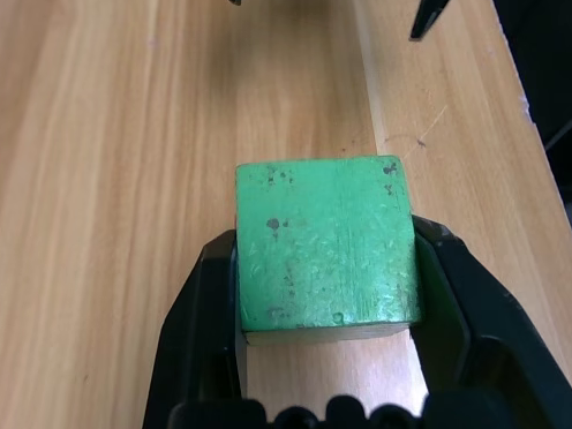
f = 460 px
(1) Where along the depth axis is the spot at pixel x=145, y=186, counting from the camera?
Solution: 26 cm
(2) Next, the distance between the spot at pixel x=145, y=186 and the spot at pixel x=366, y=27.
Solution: 18 cm
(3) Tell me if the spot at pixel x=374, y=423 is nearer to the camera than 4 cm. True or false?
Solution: false
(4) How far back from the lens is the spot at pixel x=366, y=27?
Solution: 31 cm
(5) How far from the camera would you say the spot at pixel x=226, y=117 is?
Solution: 28 cm
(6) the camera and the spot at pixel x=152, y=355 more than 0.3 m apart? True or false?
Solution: false
